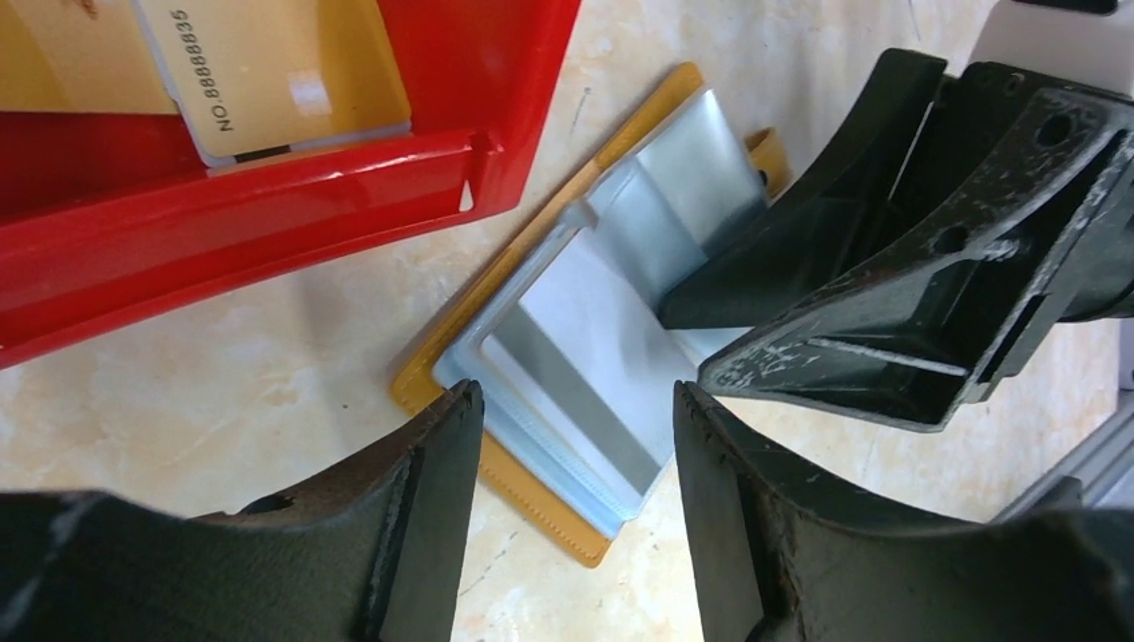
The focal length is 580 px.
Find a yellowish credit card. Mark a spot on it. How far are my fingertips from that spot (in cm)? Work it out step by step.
Where the fingertips would meet: at (576, 396), depth ≈ 14.9 cm
Yellowish credit card: at (277, 67), depth ≈ 13.4 cm
Ahead = object depth - fingertip depth = 13.4 - 14.9 = -1.5 cm
Right of the fingertips ≈ -7.0 cm
Down from the fingertips ≈ -7.9 cm
Distance = sqrt(ahead^2 + right^2 + down^2) = sqrt((-1.5)^2 + (-7.0)^2 + (-7.9)^2) = 10.7 cm
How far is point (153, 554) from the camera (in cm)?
3.8
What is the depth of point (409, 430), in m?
0.108
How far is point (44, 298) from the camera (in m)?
0.095
